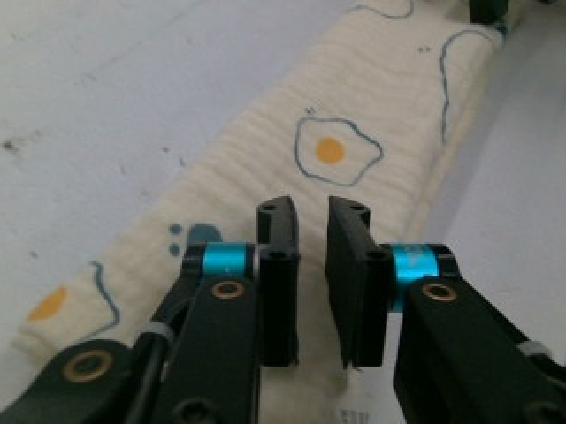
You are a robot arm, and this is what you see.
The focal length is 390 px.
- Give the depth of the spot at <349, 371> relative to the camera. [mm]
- 93 millimeters
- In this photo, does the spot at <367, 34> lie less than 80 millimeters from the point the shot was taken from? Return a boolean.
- false
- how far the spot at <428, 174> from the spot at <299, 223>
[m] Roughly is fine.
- 0.06 meters
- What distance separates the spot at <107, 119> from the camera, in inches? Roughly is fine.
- 6 inches
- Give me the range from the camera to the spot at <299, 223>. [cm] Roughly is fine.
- 11 centimeters
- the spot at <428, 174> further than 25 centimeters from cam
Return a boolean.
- false
